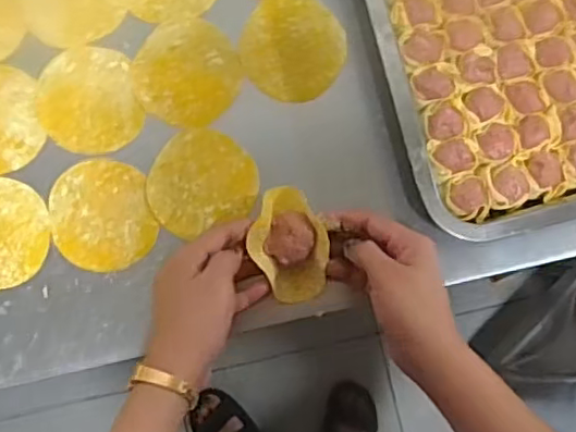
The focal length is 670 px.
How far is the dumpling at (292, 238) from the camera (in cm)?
49.6
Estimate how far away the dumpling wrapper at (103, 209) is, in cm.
51.1
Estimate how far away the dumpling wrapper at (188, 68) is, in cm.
51.9
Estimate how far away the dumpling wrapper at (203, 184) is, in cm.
51.4
